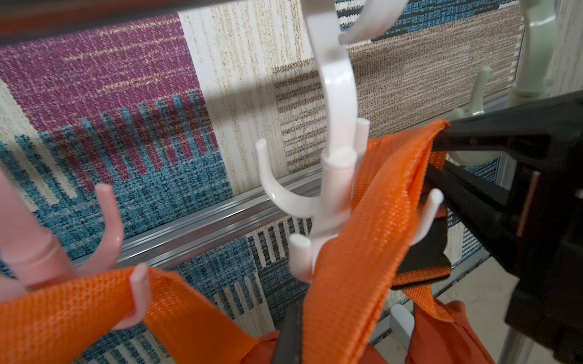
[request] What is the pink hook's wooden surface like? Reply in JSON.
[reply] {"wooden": false, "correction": "The pink hook looks like smooth, shiny plastic, not wood."}
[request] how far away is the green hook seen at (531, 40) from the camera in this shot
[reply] 116 millimeters
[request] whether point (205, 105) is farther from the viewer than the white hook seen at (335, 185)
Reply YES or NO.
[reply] YES
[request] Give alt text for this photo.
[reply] Pastel plastic hooks with orange fabric straps hang in front of a patchwork-patterned backdrop.
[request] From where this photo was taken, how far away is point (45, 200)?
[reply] 250 millimeters
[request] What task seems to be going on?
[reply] A gripper seems to be hanging an item by its strap on a hook, or taking it off.
